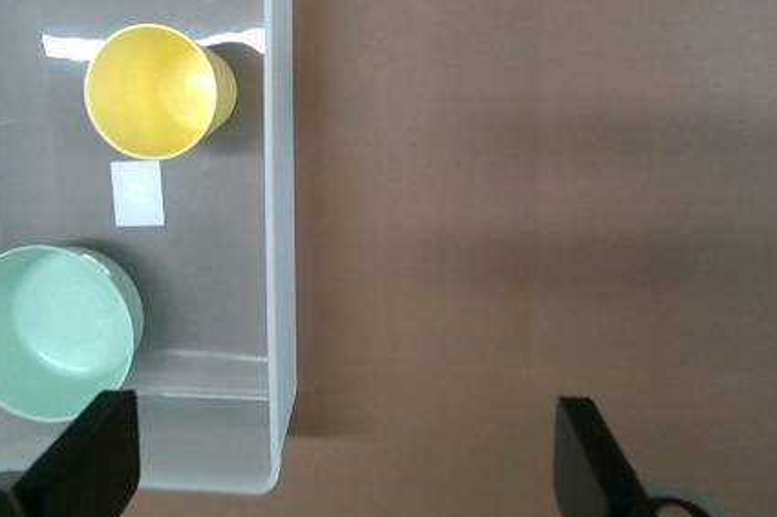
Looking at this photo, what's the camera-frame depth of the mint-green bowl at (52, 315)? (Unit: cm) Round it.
approximately 51 centimeters
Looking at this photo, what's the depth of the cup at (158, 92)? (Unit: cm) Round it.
approximately 48 centimeters
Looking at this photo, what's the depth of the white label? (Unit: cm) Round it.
approximately 50 centimeters
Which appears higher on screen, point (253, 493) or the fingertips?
the fingertips
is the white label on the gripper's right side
nope
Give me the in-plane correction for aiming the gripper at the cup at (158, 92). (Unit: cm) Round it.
15 centimeters to the left, then 9 centimeters up
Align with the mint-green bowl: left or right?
left
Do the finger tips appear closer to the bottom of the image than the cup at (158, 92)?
yep
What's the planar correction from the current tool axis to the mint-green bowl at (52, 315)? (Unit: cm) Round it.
24 centimeters to the left, then 7 centimeters down
